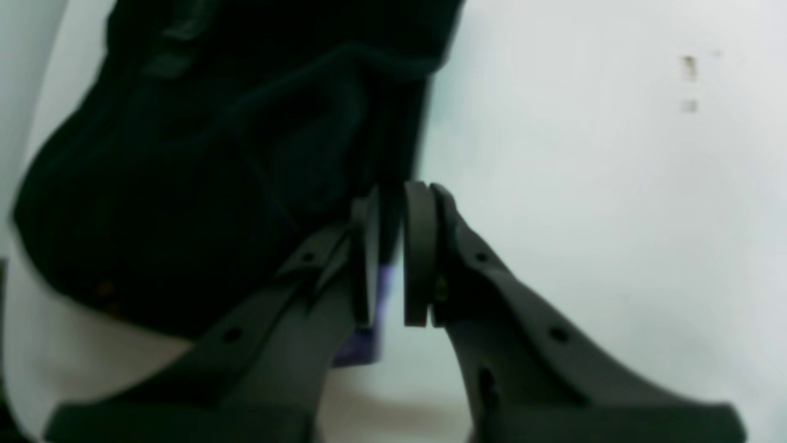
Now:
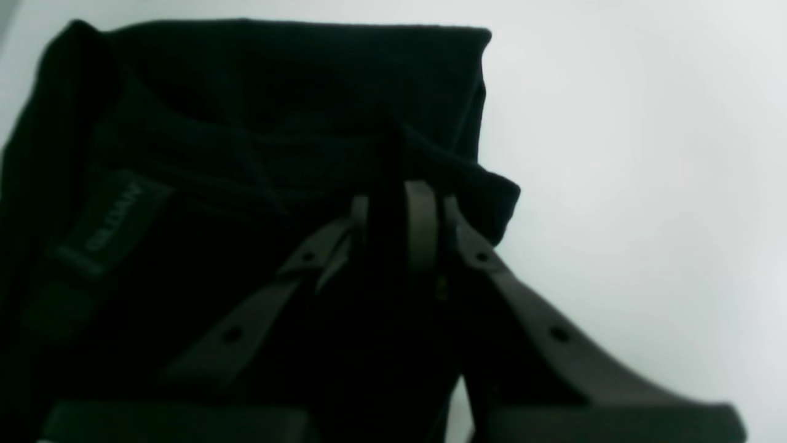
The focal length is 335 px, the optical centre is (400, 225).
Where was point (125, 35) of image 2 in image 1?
out of view
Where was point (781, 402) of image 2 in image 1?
[590, 136]
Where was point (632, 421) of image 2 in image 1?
on the gripper
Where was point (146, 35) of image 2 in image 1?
out of view
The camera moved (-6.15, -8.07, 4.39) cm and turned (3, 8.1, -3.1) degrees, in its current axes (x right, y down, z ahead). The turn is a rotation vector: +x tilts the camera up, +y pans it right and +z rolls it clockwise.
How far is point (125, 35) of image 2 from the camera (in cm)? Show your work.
In image 1: out of view, so can't triangulate
Estimated depth ~ 17.0 cm
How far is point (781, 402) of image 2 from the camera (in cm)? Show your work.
In image 1: (590, 136)
Lens distortion: too large to triangulate
Estimated depth ~ 10.2 cm
